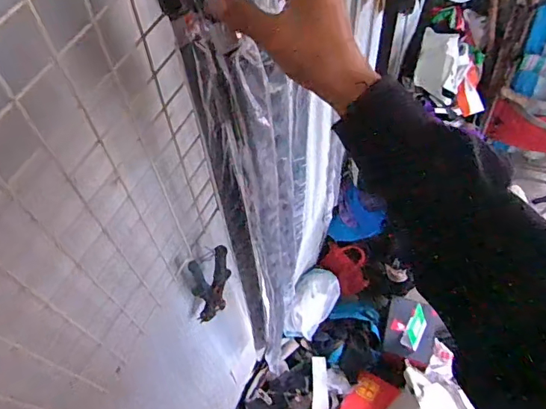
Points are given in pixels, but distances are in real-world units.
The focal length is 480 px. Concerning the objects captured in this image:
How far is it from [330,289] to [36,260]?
146.7cm

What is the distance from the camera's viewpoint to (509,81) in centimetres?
228.2

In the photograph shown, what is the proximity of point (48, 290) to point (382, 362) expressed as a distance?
137.8cm

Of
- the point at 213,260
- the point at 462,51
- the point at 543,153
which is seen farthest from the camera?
the point at 543,153

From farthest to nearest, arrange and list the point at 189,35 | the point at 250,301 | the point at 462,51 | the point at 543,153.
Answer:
the point at 543,153, the point at 462,51, the point at 250,301, the point at 189,35

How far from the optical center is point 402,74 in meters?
1.876

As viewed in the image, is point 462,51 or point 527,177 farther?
point 527,177

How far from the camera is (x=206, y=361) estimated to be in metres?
1.250

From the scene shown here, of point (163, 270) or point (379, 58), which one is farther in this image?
point (379, 58)

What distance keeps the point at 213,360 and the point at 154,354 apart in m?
0.467

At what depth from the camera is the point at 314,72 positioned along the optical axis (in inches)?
15.21

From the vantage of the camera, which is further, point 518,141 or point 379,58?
point 518,141

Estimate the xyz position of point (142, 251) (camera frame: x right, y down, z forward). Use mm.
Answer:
(-189, 69, 695)

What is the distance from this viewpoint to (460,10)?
7.614 feet

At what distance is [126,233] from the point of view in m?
0.653

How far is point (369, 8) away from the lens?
1.219 meters

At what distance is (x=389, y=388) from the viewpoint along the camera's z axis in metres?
1.628

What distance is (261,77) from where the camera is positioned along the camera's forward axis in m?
0.489

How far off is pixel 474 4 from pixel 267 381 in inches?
76.09

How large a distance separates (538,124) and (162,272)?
2160mm

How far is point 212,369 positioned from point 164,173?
0.798 meters

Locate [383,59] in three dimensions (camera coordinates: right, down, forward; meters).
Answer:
(0.313, -0.411, 1.362)

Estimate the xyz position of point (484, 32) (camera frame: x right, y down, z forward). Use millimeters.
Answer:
(1012, -824, 2302)
